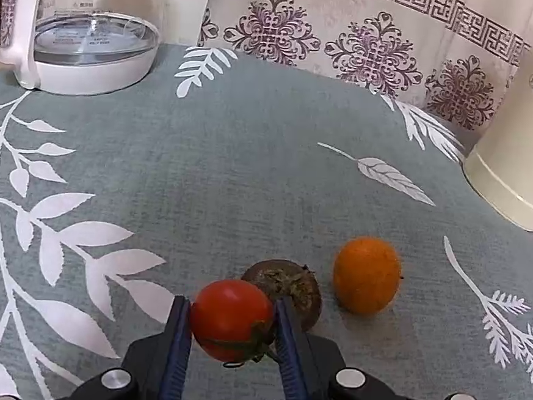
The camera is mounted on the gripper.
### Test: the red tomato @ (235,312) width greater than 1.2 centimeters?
yep

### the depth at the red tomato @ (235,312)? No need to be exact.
About 11 centimeters.

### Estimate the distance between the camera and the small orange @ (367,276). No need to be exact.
It's about 17 centimeters away.

